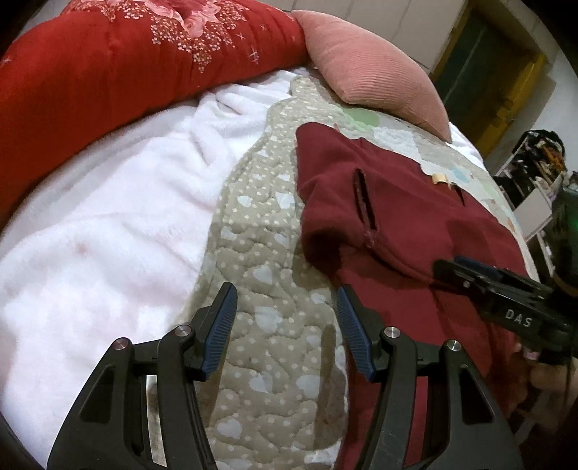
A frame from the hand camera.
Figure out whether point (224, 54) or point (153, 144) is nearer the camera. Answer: point (153, 144)
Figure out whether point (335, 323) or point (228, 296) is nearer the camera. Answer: point (228, 296)
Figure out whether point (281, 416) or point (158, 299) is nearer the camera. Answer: point (281, 416)
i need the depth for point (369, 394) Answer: 10.2 cm
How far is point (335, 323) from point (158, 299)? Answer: 11.1 cm
